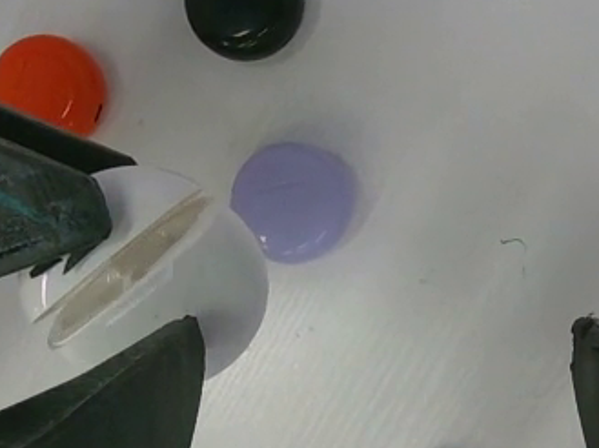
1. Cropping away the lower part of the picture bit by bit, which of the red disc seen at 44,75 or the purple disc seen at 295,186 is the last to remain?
The red disc.
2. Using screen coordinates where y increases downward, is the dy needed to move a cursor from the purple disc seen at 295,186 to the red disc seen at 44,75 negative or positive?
Negative.
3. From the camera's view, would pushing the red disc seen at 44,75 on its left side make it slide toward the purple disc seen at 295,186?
Yes.
